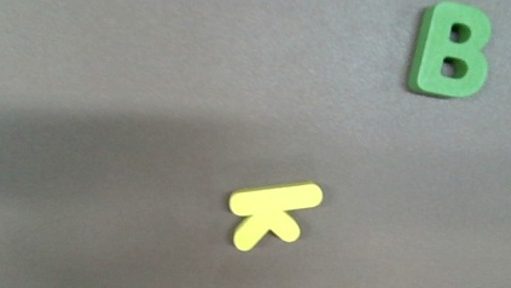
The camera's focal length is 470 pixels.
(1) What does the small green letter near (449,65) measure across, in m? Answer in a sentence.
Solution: The estimated width of the small green letter near (449,65) is 0.024 m.
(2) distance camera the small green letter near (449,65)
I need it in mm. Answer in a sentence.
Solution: Seen from the camera, the small green letter near (449,65) lies at a depth of 170 mm.
